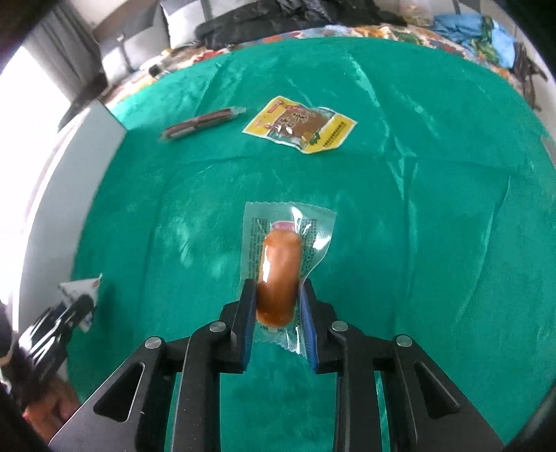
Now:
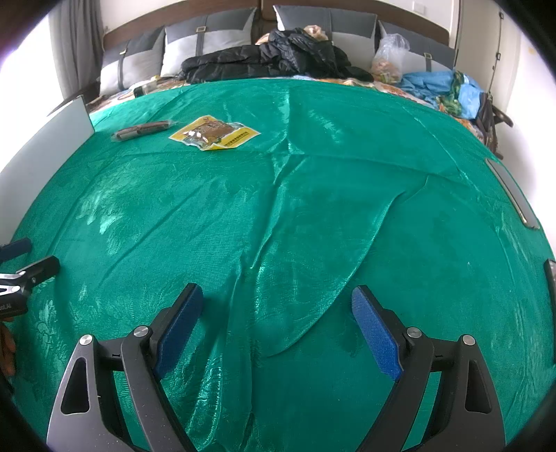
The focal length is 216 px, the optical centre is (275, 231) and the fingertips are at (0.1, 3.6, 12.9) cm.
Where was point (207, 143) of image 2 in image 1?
[305, 141]
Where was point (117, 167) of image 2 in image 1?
[189, 180]
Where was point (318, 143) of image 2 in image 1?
[420, 137]
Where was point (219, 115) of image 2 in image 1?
[293, 96]
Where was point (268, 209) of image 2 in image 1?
[406, 237]
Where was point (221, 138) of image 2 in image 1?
[318, 133]
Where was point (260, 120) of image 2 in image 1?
[346, 102]
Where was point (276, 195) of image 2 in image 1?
[409, 219]
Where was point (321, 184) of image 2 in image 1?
[441, 199]
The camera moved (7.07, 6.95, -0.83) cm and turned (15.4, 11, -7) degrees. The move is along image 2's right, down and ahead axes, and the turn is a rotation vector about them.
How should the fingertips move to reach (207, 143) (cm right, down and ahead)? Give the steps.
In image 1: (305, 141)
Lens distortion: too large to triangulate
Depth ~ 21.7 cm
Right of the camera ~ -7.5 cm
Down from the camera ~ -9.7 cm
From the fingertips = (right, down, depth) - fingertips = (-7.5, -9.7, 21.7) - (0.1, 3.6, 12.9) = (-7.6, -13.3, 8.8) cm
Is that point where the fingertips would close? no
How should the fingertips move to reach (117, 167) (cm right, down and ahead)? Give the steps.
In image 1: (189, 180)
Lens distortion: too large to triangulate
Depth ~ 20.7 cm
Right of the camera ~ -19.6 cm
Down from the camera ~ -7.9 cm
From the fingertips = (right, down, depth) - fingertips = (-19.6, -7.9, 20.7) - (0.1, 3.6, 12.9) = (-19.7, -11.5, 7.8) cm
Is that point where the fingertips would close? no
